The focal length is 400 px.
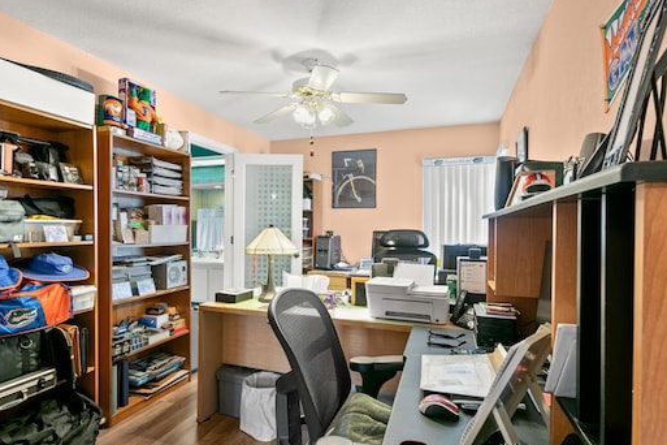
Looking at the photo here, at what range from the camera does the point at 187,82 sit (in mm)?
3212

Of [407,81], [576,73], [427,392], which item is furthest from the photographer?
[407,81]

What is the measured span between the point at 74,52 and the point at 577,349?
311 centimetres

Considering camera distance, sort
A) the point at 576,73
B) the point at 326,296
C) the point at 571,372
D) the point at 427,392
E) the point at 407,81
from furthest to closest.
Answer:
the point at 407,81 → the point at 326,296 → the point at 576,73 → the point at 427,392 → the point at 571,372

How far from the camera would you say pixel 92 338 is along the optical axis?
2402mm

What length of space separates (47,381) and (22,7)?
2.01m

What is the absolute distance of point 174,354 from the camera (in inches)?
129

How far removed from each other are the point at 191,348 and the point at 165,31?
252cm

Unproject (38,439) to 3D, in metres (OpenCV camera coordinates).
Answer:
(-1.50, 1.10, 1.96)

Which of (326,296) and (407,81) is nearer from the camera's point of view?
(326,296)

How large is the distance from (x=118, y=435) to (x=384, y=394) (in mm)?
1661

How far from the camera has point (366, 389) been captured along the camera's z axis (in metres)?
1.76

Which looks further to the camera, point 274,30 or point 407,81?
point 407,81

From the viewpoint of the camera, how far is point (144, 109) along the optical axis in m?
2.74

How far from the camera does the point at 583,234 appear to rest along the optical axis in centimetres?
68

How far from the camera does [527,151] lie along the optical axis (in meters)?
2.79

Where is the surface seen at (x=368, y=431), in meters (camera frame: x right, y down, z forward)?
(0.12, 0.74, 1.44)

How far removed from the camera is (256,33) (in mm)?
2423

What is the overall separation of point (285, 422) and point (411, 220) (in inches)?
143

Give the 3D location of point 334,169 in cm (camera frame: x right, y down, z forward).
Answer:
(1, -67, 516)

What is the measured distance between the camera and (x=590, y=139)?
4.06 feet

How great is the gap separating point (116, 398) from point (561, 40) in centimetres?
325

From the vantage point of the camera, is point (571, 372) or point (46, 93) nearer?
point (571, 372)
